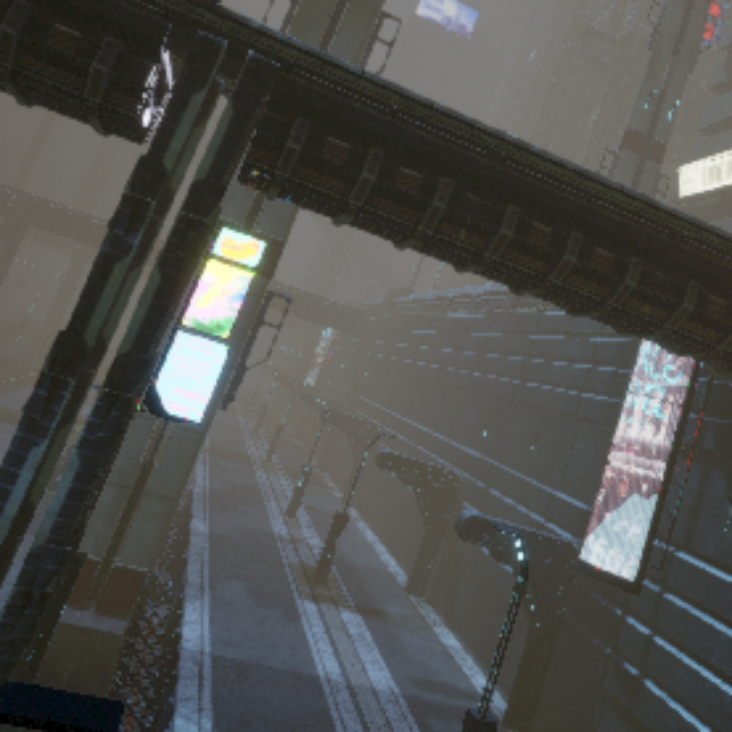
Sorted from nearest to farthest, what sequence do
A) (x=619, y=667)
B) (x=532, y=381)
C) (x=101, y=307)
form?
(x=101, y=307) → (x=619, y=667) → (x=532, y=381)

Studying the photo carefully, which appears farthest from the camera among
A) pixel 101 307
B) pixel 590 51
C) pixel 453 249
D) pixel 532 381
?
pixel 590 51

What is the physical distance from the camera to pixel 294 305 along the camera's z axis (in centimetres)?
6943

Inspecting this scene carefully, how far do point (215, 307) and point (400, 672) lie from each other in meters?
15.3

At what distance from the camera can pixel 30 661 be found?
1884 cm

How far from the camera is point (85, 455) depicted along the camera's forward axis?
14648 mm

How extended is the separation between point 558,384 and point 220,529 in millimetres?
15640

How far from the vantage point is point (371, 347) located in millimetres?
66043

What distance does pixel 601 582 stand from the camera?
893 inches

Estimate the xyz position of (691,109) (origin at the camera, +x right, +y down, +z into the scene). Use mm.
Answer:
(28190, -22285, 67482)

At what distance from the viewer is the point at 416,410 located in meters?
47.8

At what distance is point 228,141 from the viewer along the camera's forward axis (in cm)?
1466

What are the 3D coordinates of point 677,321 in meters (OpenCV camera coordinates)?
(6.17, -0.88, 16.01)

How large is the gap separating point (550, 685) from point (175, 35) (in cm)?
1895

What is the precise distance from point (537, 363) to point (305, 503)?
21.6 m

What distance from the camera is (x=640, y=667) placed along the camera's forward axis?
19.9 meters

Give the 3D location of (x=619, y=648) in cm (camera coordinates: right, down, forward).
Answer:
(622, 664, 2096)

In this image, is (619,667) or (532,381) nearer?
(619,667)

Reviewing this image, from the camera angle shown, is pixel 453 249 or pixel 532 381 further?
pixel 532 381

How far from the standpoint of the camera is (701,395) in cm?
2011

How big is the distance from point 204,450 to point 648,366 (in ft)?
131

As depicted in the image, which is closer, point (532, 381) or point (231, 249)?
point (231, 249)

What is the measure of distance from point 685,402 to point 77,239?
2211 inches
